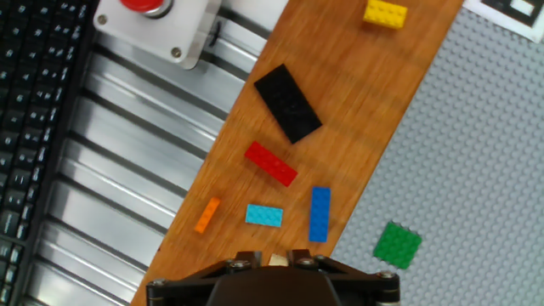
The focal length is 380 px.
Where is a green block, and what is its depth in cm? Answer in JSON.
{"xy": [395, 250], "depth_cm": 33.9}
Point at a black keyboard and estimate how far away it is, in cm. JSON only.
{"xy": [46, 25], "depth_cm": 31.4}
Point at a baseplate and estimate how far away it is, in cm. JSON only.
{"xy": [456, 185], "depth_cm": 33.4}
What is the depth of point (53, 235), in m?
0.36
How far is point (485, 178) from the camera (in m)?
0.33
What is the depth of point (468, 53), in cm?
32.7
